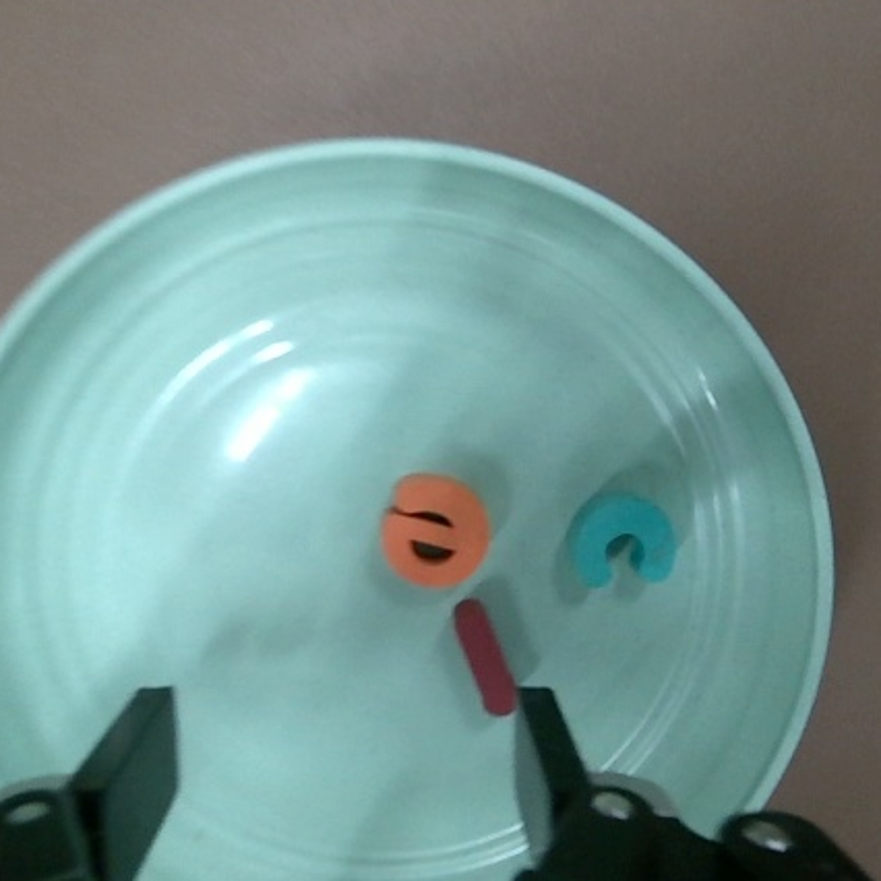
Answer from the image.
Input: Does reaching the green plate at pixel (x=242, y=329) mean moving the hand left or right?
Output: My answer: left.
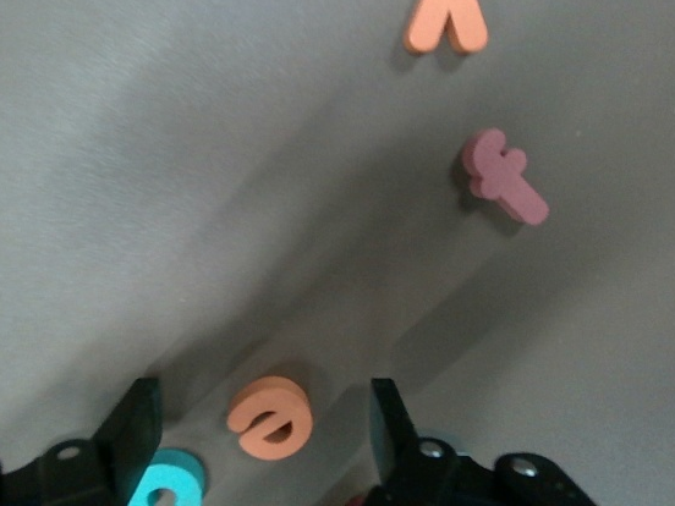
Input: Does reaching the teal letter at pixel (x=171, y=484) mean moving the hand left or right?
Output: My answer: left.
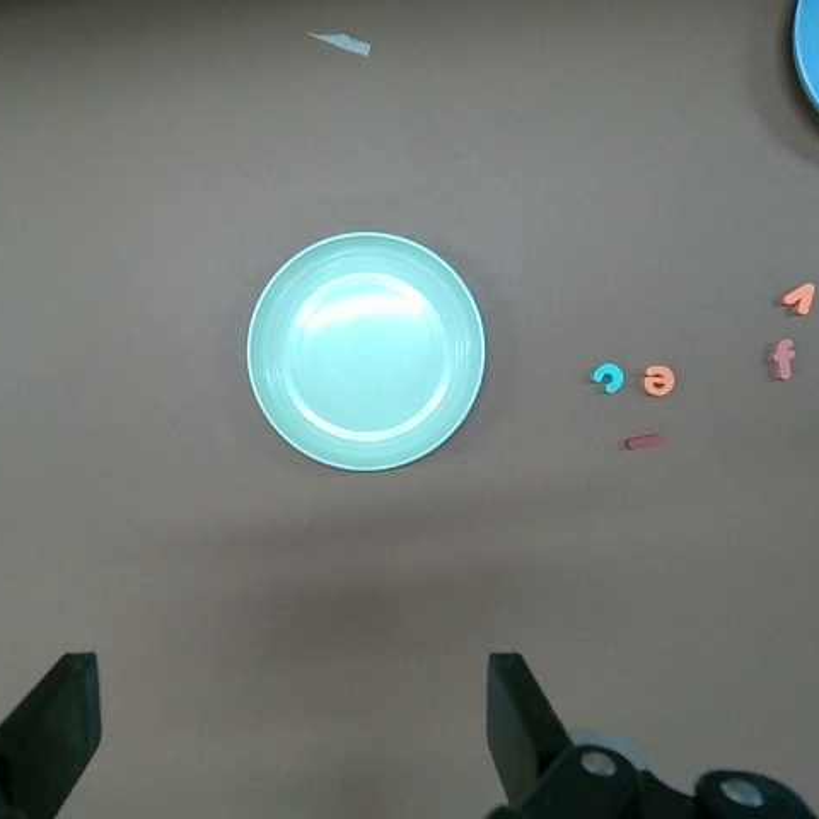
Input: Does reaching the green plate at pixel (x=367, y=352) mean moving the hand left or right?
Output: My answer: right.
